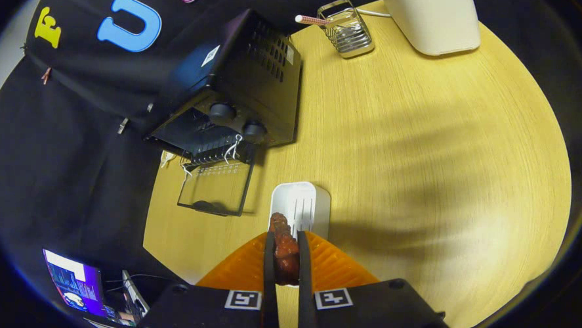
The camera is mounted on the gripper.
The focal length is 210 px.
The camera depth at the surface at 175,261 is fifty-four centimetres.
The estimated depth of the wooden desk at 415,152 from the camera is twenty-five centimetres.
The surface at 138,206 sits one hundred one centimetres from the camera.
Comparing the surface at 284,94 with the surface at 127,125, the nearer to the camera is the surface at 284,94.
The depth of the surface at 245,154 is thirty-nine centimetres.
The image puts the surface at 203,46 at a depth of thirty-five centimetres.
